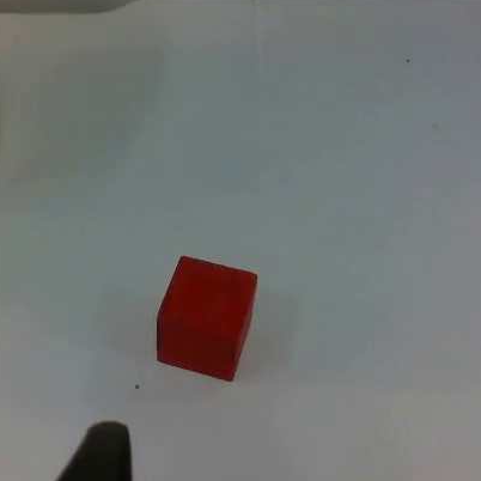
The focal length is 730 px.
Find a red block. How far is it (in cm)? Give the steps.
Location: (207, 317)
Edge pixels: (189, 370), (219, 264)
Size in pixels = √((219 - 189)² + (370 - 264)²) = 110 px
Actual size ≈ 6.7 cm
Distance from the camera = focal length × actual size / size in pixels = 730 × 6.7 / 110 = 44.5 cm
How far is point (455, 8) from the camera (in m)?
0.721
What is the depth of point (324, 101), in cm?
62.5
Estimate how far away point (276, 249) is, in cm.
51.1
